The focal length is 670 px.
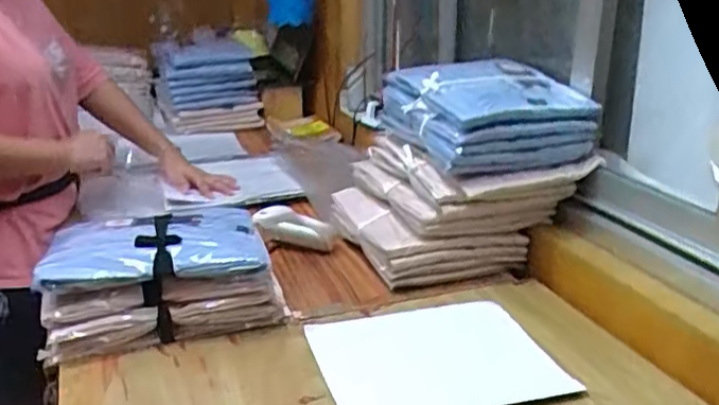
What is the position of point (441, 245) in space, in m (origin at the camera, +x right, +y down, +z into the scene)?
(0.112, 0.058, 0.912)

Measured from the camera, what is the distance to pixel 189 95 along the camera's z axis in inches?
68.02

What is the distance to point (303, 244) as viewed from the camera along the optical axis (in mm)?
1078

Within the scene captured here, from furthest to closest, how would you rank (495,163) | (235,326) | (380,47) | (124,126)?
1. (380,47)
2. (124,126)
3. (495,163)
4. (235,326)

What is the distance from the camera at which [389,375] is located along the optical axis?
880 mm

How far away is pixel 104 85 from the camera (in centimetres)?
125.0

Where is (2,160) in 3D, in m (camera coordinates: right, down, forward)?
(-0.553, -0.065, 1.040)

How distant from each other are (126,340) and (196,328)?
7.8 centimetres

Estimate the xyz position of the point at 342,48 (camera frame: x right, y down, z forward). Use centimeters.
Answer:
(-4.5, -39.4, 171.4)

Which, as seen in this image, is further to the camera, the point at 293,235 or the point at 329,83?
the point at 329,83

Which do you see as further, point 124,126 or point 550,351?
point 124,126

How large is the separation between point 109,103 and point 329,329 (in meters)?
0.746

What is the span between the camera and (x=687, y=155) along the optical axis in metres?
0.833

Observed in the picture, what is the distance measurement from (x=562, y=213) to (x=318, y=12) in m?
0.980

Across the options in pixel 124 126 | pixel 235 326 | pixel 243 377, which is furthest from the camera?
pixel 124 126

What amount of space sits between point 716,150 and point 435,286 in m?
0.386

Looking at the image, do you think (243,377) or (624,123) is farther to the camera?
(624,123)

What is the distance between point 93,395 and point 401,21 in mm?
984

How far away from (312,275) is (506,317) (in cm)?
30.0

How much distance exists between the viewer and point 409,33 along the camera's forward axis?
56.90 inches

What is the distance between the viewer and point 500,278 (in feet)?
3.201

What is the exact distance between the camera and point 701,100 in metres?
0.814

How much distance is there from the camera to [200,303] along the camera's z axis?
76.7cm
